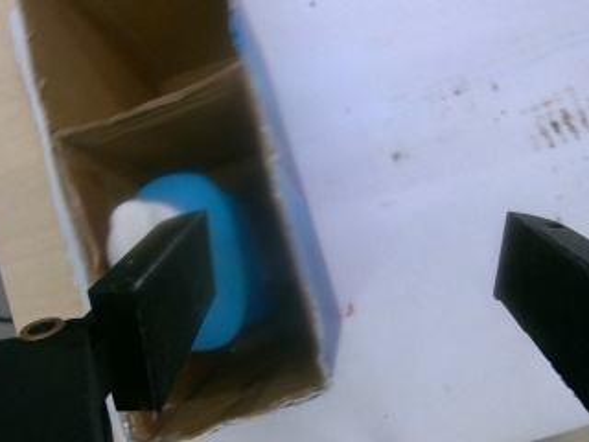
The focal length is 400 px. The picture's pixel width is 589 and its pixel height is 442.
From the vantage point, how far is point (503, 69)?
1.072 ft

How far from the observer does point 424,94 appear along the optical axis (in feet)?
1.097

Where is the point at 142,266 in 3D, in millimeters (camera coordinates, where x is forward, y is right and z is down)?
(76, -28, 8)

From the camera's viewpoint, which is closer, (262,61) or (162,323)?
(162,323)

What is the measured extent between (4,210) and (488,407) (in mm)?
466

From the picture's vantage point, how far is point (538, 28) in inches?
12.80

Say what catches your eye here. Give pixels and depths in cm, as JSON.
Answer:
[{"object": "cardboard divider", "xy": [157, 115], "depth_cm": 19.7}, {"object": "blue box", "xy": [295, 229], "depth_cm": 19.6}, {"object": "white table cover", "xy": [477, 111], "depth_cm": 32.8}]

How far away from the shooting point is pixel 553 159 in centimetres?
31.8

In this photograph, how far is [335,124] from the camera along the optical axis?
0.343 metres

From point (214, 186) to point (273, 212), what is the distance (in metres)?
0.145

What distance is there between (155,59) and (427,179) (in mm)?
242

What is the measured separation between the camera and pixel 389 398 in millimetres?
325

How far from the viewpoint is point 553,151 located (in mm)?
318

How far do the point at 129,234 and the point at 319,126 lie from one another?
23.8cm

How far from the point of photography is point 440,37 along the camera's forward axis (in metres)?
0.335

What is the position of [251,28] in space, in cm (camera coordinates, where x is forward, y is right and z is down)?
(35.6, -3.8, -17.2)

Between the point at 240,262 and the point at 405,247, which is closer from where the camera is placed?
the point at 240,262

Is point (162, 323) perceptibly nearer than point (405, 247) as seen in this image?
Yes
